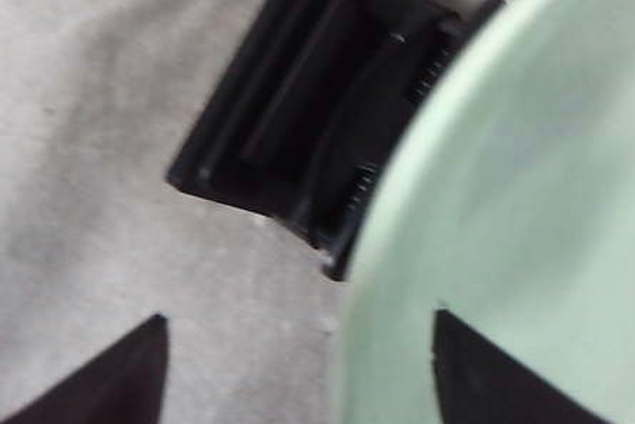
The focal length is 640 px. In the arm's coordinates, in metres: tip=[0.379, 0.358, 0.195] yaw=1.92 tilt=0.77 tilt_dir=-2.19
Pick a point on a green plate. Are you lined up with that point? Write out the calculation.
Green plate: pixel (571, 197)
Spot straight below the gripper: (486, 338)
Error right in the image ≈ 0.045 m
Error up in the image ≈ 0.033 m
Image right, in the arm's axes = (cos(yaw), sin(yaw)) = (cos(1.92), sin(1.92)) = (-0.342, 0.940)
Image up, in the arm's axes = (-sin(yaw), cos(yaw)) = (-0.940, -0.342)
Move = error right × image right + error up × image up = 0.045 × (-0.342, 0.940) + 0.033 × (-0.940, -0.342) = (-0.046, 0.031) m
Target = tip + move = (0.379, 0.358) + (-0.046, 0.031) = (0.333, 0.389) m
Distance to move = √((-0.046)² + 0.031²) = 0.055 m
Lined up (within 0.02 m)? 0.055 ≥ 0.02, so no
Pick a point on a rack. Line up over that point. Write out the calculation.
Rack: pixel (300, 112)
Spot straight below the gripper: (486, 338)
Error right in the image ≈ -0.056 m
Error up in the image ≈ 0.088 m
Image right, in the arm's axes = (cos(yaw), sin(yaw)) = (cos(1.92), sin(1.92)) = (-0.342, 0.940)
Image up, in the arm's axes = (-sin(yaw), cos(yaw)) = (-0.940, -0.342)
Move = error right × image right + error up × image up = -0.056 × (-0.342, 0.940) + 0.088 × (-0.940, -0.342) = (-0.064, -0.083) m
Target = tip + move = (0.379, 0.358) + (-0.064, -0.083) = (0.315, 0.275) m
Distance to move = √((-0.064)² + (-0.083)²) = 0.105 m
Lined up before the move (within 0.02 m)? 0.105 ≥ 0.02, so no
